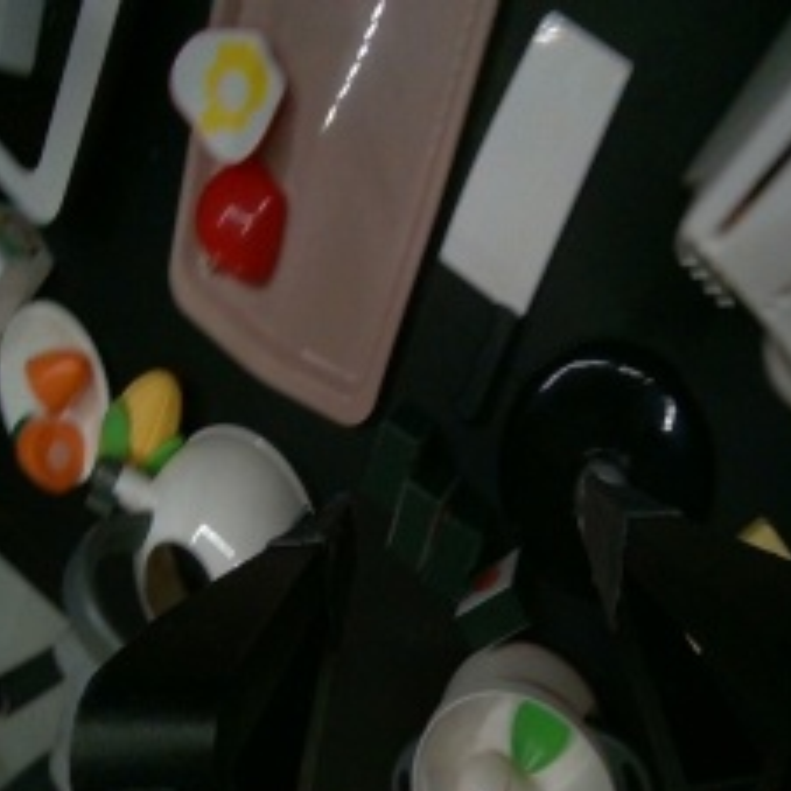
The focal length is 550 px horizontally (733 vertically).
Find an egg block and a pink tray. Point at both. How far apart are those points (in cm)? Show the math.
Egg block: at (232, 85), depth ~ 29.8 cm
Pink tray: at (344, 194), depth ~ 32.1 cm
Offset across the image ~ 6.8 cm
Depth offset = 32.1 - 29.8 = 2.3 cm
Total distance = sqrt(offset across the image**2 + depth offset**2) = sqrt(6.8**2 + 2.3**2) = 7.2 cm
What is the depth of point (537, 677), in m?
0.310
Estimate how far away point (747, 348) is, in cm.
27.7
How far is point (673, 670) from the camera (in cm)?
11.3
